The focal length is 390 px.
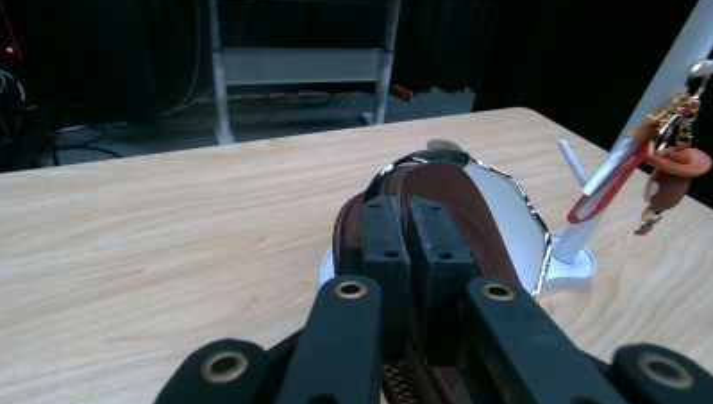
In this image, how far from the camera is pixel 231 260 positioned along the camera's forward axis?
0.325 meters

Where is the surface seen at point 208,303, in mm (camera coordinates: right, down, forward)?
(-110, 75, 288)

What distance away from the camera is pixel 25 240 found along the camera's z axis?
1.039ft

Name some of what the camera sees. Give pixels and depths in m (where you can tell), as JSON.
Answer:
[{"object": "pouch", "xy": [476, 195]}, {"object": "bowl", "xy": [520, 222], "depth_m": 0.272}]

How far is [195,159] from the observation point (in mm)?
438

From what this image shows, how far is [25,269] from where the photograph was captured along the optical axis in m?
0.295

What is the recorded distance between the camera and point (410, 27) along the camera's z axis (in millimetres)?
2018

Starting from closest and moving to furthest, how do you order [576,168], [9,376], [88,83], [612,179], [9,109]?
[9,376]
[612,179]
[576,168]
[9,109]
[88,83]

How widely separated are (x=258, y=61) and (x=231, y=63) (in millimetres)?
111

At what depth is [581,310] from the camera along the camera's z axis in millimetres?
322

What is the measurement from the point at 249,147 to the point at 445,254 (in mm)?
426

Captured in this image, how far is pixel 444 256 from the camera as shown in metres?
0.081

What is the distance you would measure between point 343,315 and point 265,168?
0.393m

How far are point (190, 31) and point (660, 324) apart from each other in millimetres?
1921

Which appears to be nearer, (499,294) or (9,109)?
(499,294)

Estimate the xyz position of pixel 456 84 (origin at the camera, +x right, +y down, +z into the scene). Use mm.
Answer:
(632, -738, 2444)

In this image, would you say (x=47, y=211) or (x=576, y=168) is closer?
(x=576, y=168)

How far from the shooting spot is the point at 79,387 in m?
0.231
